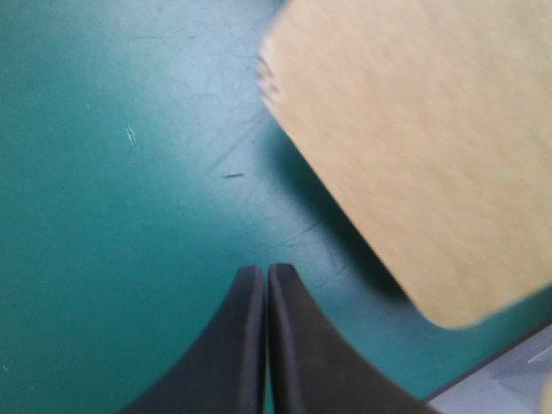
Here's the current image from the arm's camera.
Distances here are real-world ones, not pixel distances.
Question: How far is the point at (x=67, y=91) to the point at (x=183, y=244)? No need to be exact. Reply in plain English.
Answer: That's roughly 9 centimetres.

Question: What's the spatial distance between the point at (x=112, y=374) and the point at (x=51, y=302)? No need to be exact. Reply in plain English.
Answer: Roughly 4 centimetres.

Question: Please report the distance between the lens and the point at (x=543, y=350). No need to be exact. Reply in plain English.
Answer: Close to 22 centimetres.

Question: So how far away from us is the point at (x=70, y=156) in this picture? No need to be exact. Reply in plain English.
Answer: 21 centimetres.

